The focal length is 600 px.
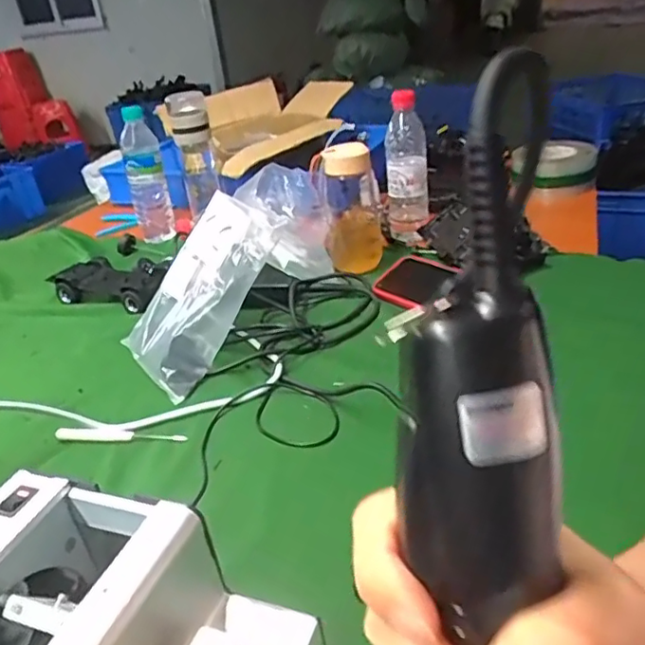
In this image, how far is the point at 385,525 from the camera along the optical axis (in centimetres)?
16.8

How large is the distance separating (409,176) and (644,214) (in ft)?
3.117

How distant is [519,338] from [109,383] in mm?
618

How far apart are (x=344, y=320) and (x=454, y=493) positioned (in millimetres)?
576

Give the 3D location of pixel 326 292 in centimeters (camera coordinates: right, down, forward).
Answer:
(0.6, -4.0, 79.8)

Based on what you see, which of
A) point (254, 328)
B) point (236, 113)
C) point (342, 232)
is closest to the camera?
point (254, 328)

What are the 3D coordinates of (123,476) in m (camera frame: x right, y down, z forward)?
(-0.183, 0.142, 0.549)

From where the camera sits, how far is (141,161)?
3.328 feet

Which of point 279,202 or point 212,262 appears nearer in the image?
point 212,262

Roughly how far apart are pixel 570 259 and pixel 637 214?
0.916 m

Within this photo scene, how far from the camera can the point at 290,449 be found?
0.553 meters

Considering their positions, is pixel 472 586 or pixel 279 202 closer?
pixel 472 586

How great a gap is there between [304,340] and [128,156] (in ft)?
1.772

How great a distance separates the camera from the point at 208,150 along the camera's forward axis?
108.8 cm

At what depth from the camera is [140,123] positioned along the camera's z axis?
98.9cm

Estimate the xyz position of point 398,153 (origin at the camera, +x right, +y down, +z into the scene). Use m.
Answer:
(0.116, -0.257, 0.908)

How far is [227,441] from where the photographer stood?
0.561 meters

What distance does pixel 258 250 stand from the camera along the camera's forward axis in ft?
2.098

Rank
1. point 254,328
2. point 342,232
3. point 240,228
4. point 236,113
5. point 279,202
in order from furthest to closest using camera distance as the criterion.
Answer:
1. point 236,113
2. point 279,202
3. point 342,232
4. point 254,328
5. point 240,228

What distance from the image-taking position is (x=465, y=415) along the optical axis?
0.470ft

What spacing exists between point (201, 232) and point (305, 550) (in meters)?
0.365

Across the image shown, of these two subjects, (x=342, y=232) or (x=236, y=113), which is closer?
(x=342, y=232)

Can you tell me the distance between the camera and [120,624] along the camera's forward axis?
0.833 feet
